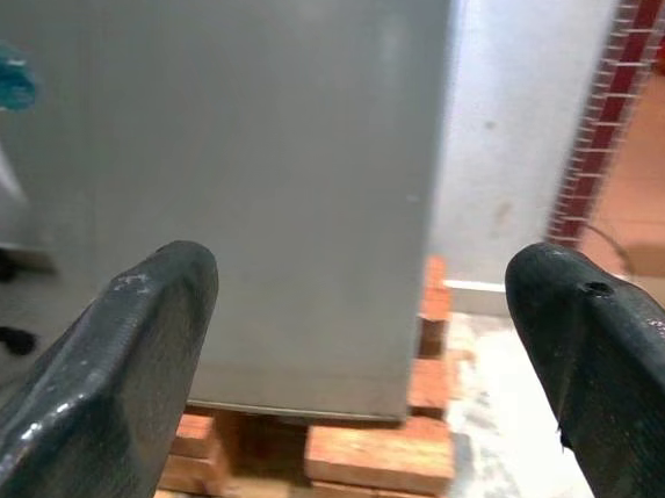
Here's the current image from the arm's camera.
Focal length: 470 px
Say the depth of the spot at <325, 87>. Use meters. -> 0.420
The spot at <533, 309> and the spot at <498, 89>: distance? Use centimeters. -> 88.7
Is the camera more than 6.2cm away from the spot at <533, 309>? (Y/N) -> Y
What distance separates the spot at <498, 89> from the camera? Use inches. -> 34.5
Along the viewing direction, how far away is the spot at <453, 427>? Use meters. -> 0.924
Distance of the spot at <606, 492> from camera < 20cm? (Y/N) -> Y
